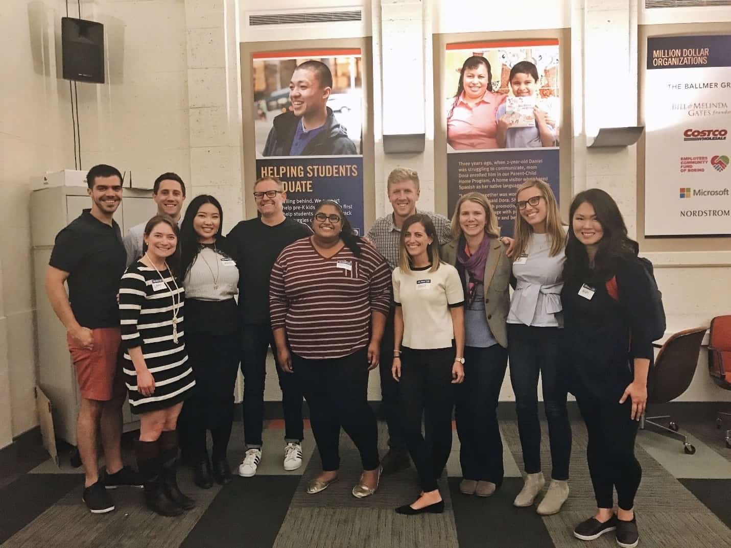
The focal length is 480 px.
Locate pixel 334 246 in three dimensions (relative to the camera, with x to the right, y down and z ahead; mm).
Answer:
(-159, -141, 2494)

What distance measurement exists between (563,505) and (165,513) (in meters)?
2.03

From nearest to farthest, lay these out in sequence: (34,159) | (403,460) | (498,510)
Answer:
(498,510), (403,460), (34,159)

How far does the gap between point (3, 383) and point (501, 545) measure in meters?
3.07

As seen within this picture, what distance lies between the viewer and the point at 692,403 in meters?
3.80

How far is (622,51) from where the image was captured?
3.63 metres

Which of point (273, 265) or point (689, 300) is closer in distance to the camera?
point (273, 265)

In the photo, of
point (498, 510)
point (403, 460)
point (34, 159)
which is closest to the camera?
point (498, 510)

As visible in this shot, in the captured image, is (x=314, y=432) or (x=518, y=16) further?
(x=518, y=16)

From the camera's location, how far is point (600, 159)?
376 centimetres

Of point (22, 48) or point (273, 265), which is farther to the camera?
point (22, 48)

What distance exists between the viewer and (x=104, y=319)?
253cm

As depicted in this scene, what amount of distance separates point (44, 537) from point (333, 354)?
1.63 m

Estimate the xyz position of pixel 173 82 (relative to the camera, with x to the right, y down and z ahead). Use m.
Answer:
(-1.59, -1.59, 3.98)

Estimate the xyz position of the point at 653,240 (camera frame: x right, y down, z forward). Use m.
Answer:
(2.32, -0.27, 3.86)

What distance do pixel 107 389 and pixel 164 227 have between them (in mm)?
951

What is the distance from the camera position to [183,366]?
2447 millimetres

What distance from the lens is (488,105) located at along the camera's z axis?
386 cm

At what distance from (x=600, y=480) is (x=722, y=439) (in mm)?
1901

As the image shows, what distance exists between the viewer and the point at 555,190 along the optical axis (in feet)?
12.7

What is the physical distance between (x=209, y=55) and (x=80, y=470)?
316 cm

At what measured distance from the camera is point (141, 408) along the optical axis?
232cm

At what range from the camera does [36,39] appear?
348 cm
